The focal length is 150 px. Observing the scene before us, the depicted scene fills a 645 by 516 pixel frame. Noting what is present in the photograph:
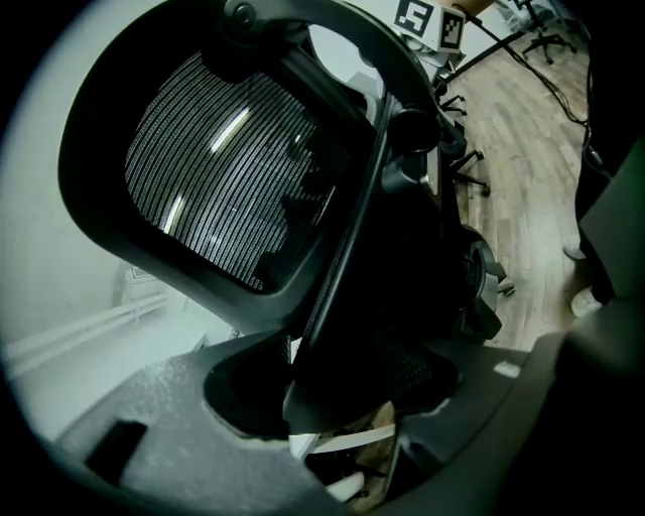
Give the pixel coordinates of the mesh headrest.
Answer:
[222, 170]

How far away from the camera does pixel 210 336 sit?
2528 mm
